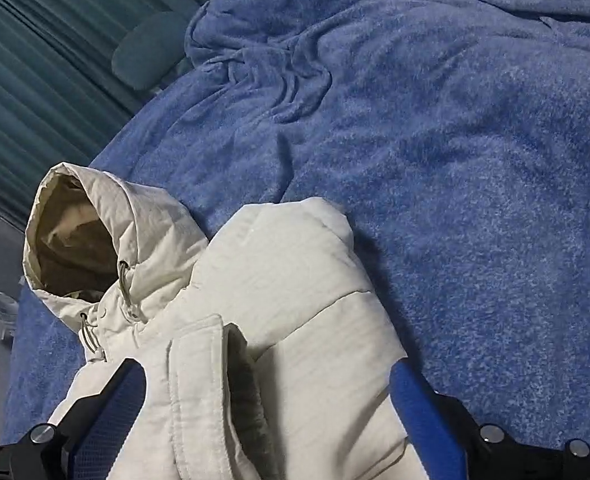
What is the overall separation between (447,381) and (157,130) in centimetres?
79.5

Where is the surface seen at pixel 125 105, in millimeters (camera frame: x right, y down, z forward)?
(-1084, -909, 1959)

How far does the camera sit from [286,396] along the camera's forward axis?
0.19 m

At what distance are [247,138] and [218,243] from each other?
8.67 inches

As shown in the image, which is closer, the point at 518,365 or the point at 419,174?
the point at 518,365

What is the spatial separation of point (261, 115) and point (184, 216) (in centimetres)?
24.1

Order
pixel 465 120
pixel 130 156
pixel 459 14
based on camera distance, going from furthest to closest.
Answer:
pixel 130 156 > pixel 459 14 > pixel 465 120

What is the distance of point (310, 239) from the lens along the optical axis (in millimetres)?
259

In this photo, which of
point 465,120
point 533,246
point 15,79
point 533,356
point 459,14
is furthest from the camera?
point 15,79

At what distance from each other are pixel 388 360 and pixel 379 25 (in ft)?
1.49

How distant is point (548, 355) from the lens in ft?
0.47

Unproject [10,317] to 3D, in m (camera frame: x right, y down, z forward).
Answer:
(-1.627, 0.400, 1.456)

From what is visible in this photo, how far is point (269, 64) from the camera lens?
0.64 metres

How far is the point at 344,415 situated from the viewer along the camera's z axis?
170mm

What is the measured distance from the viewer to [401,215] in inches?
11.28

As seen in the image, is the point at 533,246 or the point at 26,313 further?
the point at 26,313

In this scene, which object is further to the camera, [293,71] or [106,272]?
[293,71]

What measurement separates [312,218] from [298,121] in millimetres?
291

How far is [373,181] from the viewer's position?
32.5cm

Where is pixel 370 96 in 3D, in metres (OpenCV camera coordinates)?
(0.095, -0.178, 0.397)

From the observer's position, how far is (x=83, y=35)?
5.215 feet

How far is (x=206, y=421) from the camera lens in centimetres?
16.2

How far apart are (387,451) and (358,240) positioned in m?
0.18
